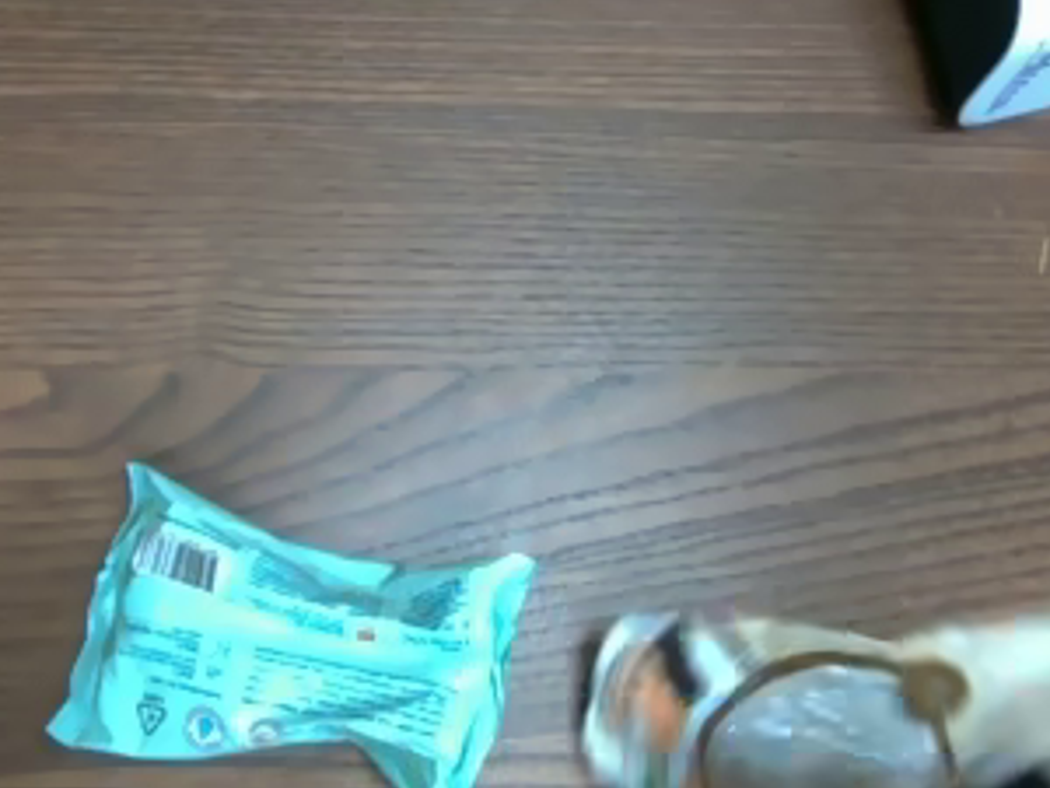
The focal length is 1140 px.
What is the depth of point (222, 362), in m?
0.359
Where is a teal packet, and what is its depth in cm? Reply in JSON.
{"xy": [264, 646], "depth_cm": 32.1}
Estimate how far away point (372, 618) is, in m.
0.325
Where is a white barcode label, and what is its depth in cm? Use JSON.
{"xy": [180, 558], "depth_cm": 32.4}
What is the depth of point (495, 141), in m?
0.379
